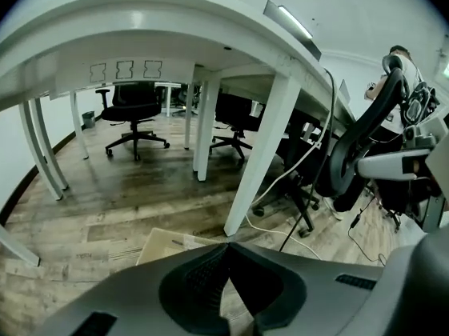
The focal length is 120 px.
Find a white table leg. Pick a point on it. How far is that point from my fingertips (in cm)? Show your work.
Where the fingertips would meet: at (233, 241), depth ≈ 11.0 cm
White table leg: at (259, 144), depth ≈ 33.0 cm
Forward = object depth − fingertip depth = 33.0 − 11.0 = 22.0 cm
Right of the fingertips ≈ 9.1 cm
Down from the fingertips ≈ -17.2 cm
Total distance = √(forward² + right² + down²) = √(22.0² + 9.1² + (-17.2)²) = 29.4 cm
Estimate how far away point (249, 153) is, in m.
1.578
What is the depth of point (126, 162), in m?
0.901
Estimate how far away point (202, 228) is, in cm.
62.5
